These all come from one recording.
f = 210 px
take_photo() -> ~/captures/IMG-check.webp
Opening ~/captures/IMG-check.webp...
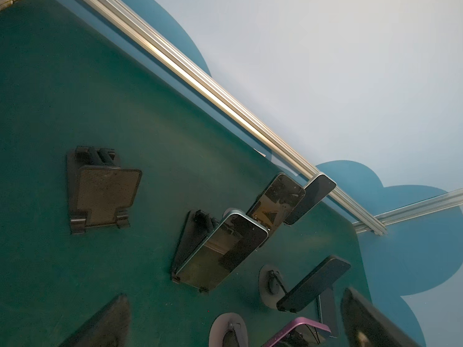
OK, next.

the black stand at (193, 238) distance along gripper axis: 234 mm
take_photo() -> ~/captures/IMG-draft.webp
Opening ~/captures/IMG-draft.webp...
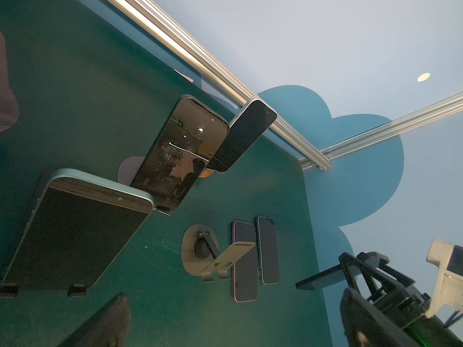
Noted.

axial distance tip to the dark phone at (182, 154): 170 mm
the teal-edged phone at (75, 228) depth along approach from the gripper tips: 68 mm
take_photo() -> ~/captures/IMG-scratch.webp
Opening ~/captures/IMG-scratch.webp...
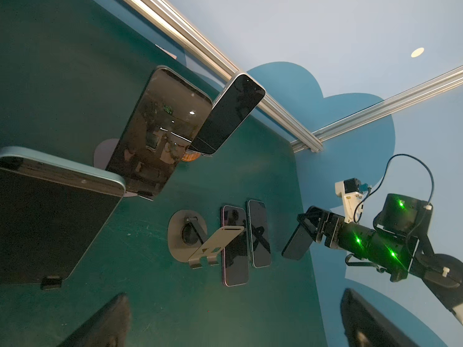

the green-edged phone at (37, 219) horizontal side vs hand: Left
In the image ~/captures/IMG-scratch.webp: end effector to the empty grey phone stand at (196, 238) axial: 221 mm
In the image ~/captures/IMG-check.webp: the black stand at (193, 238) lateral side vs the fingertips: Left
